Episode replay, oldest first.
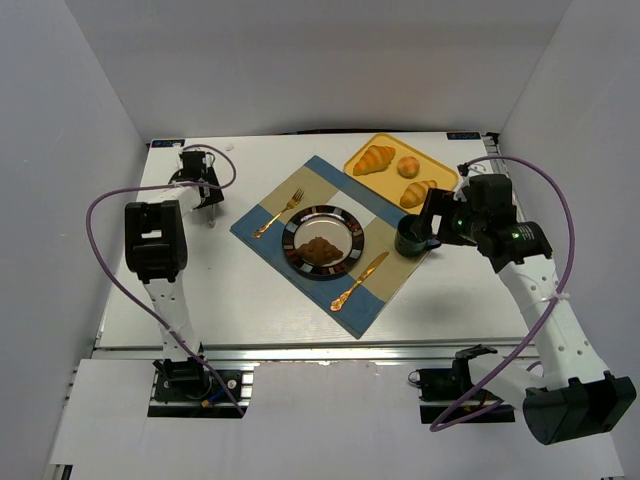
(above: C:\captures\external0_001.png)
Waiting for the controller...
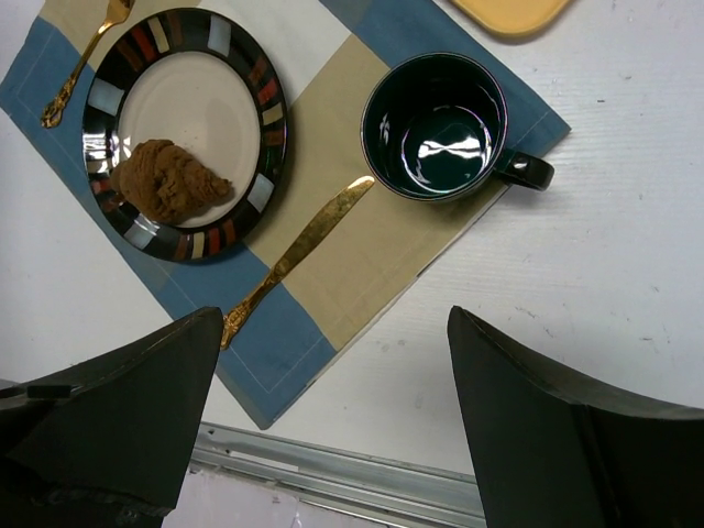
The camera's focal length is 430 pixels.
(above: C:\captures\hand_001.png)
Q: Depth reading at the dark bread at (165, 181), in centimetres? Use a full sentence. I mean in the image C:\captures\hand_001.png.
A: The photo places the dark bread at (165, 181) at a depth of 37.3 cm.
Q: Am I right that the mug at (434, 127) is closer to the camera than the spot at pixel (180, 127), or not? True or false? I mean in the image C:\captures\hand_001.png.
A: true
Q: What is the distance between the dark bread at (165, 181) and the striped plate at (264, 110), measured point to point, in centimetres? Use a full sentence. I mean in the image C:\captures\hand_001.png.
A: A string stretched from the dark bread at (165, 181) to the striped plate at (264, 110) would measure 10.6 cm.
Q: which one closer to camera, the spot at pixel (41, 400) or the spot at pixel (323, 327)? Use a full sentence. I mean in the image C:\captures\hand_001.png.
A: Depth-wise, of the spot at pixel (41, 400) and the spot at pixel (323, 327), the nearer is the spot at pixel (41, 400).
